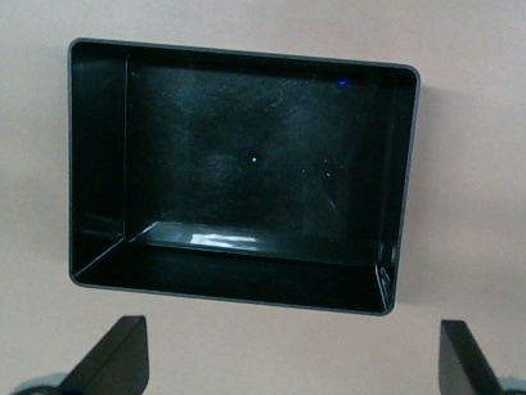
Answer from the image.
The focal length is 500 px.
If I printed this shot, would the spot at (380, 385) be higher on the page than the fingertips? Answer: No.
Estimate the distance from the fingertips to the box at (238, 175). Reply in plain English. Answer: The gap is 41.7 cm.
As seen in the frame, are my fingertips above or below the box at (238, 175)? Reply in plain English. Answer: The fingertips appear below the box at (238, 175) in the frame.
